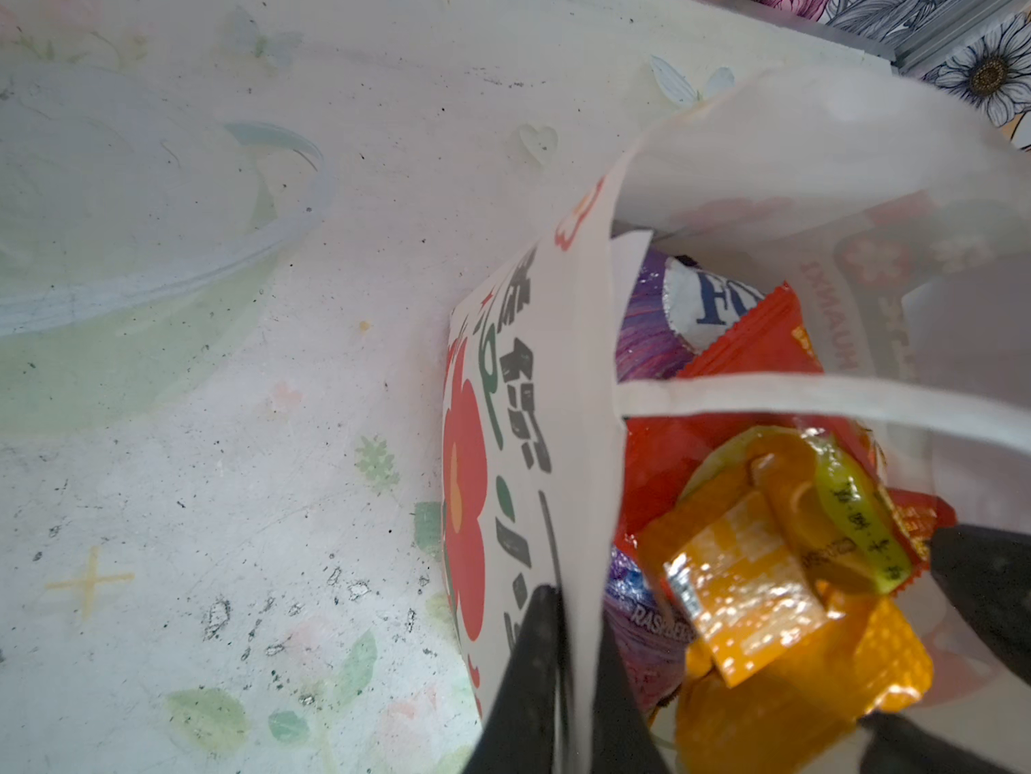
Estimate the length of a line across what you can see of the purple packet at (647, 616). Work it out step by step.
Actual size ≈ 4.4 cm
Endpoints: (625, 555), (674, 691)
Apparent size = √((674 − 625)² + (691 − 555)²) = 145 px
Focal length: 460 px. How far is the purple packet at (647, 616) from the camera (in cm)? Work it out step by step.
Depth = focal length × actual size ÷ apparent size = 460 × 4.4 ÷ 145 = 14.0 cm
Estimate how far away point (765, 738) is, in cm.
12.1
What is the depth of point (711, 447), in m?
0.13
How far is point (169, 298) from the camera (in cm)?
26.3
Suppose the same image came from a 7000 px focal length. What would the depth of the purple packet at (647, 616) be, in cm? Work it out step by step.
Depth = focal length × actual size ÷ apparent size = 7000 × 4.4 ÷ 145 = 212.4 cm
